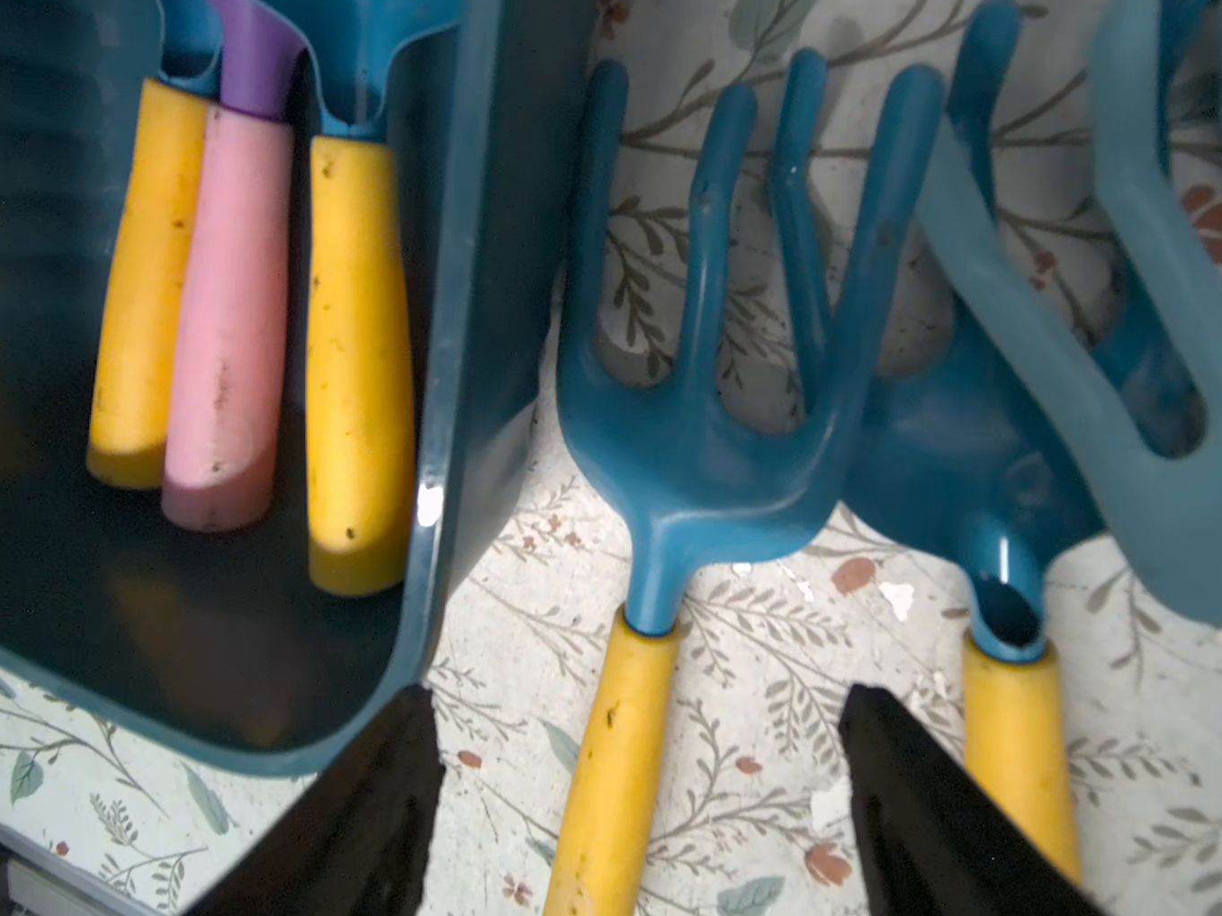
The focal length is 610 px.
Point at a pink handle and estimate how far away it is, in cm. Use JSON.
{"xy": [222, 435], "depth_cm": 15.4}
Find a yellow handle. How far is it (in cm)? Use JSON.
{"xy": [613, 798], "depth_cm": 15.2}
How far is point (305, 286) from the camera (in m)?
0.165
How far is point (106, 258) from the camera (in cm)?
17.4
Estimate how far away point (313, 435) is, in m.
0.140
